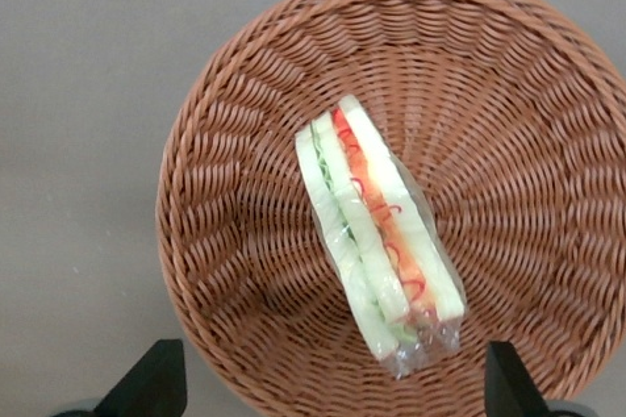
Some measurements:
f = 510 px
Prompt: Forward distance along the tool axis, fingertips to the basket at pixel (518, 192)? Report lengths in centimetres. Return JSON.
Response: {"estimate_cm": 17.5}

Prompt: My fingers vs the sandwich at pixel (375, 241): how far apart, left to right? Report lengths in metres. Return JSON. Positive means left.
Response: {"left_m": -0.012}

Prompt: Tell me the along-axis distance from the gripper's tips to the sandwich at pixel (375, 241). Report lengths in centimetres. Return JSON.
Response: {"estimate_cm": 8.4}

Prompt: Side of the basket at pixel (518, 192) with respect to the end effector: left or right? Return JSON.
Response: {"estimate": "right"}

